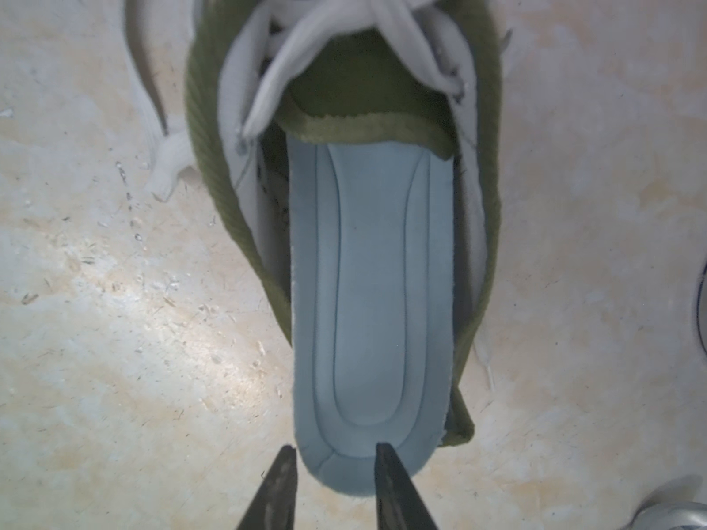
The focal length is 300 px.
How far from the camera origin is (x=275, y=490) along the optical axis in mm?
70

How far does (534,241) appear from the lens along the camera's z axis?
0.185 metres

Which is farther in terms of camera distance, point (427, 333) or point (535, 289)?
point (535, 289)

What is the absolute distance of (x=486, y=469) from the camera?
0.209m

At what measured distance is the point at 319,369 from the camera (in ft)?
0.307

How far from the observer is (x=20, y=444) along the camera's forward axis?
0.492 feet

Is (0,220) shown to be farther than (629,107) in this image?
No

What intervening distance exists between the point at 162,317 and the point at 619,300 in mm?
281

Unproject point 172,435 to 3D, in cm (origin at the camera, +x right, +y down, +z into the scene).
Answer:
(-10.6, 9.3, 16.4)

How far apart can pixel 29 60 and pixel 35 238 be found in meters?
0.073

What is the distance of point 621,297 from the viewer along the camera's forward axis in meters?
0.204

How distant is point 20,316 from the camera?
14.0 centimetres

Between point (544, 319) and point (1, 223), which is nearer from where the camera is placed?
point (1, 223)

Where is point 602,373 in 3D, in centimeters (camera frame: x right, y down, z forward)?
(17.1, 7.0, 21.2)

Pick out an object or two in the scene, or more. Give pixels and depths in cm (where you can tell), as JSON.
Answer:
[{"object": "pale blue foam insole", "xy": [370, 294], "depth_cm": 9.6}, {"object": "table", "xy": [79, 298], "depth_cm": 14.4}, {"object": "tongue", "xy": [359, 124]}, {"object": "olive-green corduroy lace-up shoe", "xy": [370, 87]}]

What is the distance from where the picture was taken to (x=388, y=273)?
0.097 metres

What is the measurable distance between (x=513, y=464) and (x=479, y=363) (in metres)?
0.083

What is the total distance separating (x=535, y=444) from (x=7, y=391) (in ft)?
1.063
